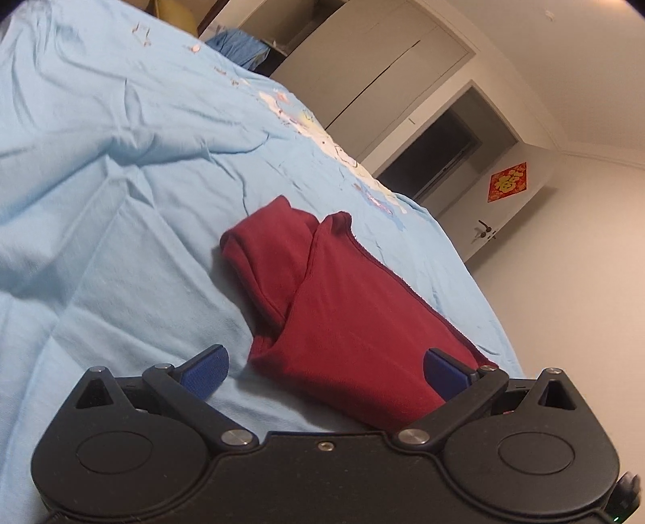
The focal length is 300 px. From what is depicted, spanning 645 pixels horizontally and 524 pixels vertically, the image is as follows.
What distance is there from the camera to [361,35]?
2255 millimetres

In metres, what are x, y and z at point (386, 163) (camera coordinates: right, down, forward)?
(0.575, -1.155, 2.854)

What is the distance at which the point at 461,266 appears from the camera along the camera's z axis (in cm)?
113.8

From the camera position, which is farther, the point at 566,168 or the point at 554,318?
the point at 566,168

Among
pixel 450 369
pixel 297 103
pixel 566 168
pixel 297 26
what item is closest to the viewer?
pixel 450 369

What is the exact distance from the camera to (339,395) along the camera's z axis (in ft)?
0.545

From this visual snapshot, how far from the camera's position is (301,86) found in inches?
99.74

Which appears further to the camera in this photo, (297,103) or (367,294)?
(297,103)

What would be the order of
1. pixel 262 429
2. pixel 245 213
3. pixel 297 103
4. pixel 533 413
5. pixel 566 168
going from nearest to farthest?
pixel 533 413
pixel 262 429
pixel 245 213
pixel 297 103
pixel 566 168

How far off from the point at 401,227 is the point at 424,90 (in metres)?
2.424

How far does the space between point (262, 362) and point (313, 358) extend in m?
0.035

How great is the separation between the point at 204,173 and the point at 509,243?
2.837m

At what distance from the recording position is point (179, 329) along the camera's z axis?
135 mm

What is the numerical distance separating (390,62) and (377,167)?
3.703 feet

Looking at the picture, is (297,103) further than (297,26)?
No

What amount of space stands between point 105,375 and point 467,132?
184.91 inches

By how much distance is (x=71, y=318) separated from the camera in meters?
0.097

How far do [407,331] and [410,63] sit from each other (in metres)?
3.061

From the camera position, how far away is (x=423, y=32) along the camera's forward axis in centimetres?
216.5

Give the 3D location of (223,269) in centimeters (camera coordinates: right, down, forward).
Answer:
(-6.6, -0.5, 18.0)

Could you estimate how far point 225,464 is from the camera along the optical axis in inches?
2.06

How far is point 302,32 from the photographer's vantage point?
107.56 inches

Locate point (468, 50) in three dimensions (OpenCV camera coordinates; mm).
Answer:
(1423, -2331, 2184)
